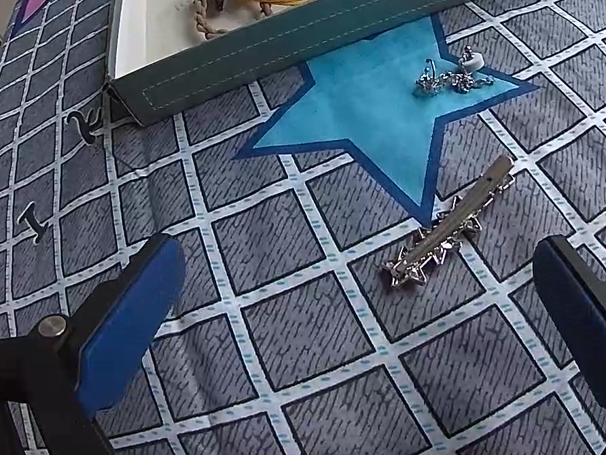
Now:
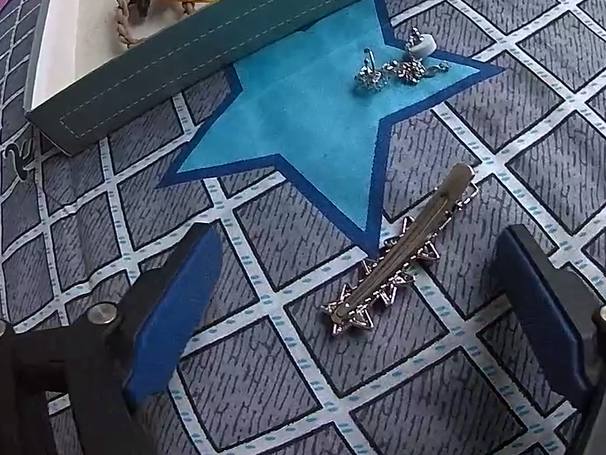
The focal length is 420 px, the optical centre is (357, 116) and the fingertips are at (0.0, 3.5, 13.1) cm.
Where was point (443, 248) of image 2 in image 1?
[484, 223]
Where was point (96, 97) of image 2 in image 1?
[178, 76]
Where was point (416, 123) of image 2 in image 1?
[465, 124]
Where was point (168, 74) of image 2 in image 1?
[248, 63]
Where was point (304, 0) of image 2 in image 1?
[372, 14]
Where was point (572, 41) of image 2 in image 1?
[596, 69]
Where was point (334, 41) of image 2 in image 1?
[397, 50]
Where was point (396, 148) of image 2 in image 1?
[448, 142]
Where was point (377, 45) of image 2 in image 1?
[434, 58]
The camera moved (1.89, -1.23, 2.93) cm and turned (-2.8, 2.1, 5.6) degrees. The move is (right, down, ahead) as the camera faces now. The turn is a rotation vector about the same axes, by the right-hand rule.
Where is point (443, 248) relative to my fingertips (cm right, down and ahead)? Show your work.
In image 1: (484, 223)
Lens distortion: small
Corrected for the turn = (484, 223) rotated by (2.8, -2.1, -5.6) degrees = (475, 189)
Shift in y = 189 - 248 = -59 px
Pixels from centre = 189 - 116 = 73 px
Depth = (focal length * move down - pixels from centre * move ahead) / shift = (420 * (-1.23) - 73 * 2.93) / (-59) = (-516.6 - 213.89) / (-59) = -730.49 / (-59) = 12.4 cm
Right of the camera ≈ 2.7 cm
Down from the camera ≈ 4.1 cm
Offset = (right, down, depth) - fingertips = (2.7, 4.1, 12.4) - (0.0, 3.5, 13.1) = (2.7, 0.6, -0.7) cm
Is that point where the fingertips would close? maybe
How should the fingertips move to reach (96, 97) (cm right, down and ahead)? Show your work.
In image 1: (178, 76)
Lens distortion: too large to triangulate
Estimated depth ≈ 15.5 cm
Right of the camera ≈ -11.2 cm
Down from the camera ≈ -0.8 cm
Offset = (right, down, depth) - fingertips = (-11.2, -0.8, 15.5) - (0.0, 3.5, 13.1) = (-11.2, -4.3, 2.4) cm
Is that point where the fingertips would close? no
